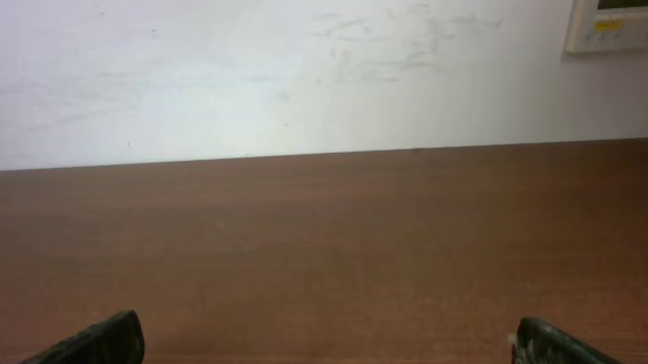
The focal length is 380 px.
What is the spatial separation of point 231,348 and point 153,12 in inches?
18.57

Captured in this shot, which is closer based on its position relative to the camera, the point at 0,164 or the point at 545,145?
the point at 545,145

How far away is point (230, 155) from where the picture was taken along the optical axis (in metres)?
0.642

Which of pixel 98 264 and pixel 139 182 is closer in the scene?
pixel 98 264

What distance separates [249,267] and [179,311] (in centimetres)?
7.8

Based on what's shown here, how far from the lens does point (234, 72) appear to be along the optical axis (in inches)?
22.74

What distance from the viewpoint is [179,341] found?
1.013ft

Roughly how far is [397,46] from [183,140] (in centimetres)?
36.8

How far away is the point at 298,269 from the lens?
0.378 metres

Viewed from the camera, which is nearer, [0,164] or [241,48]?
[241,48]

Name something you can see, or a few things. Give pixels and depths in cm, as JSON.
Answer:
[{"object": "pale wall", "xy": [311, 63], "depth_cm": 56.9}]

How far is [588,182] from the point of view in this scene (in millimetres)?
494

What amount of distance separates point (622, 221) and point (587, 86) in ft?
0.852

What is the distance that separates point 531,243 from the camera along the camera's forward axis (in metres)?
0.390

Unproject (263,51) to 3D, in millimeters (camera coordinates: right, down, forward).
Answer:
(-88, -190, 562)

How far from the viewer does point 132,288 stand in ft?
1.213

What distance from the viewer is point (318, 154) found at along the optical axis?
0.634 meters

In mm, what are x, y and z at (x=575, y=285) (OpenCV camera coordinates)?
(227, 94, 333)
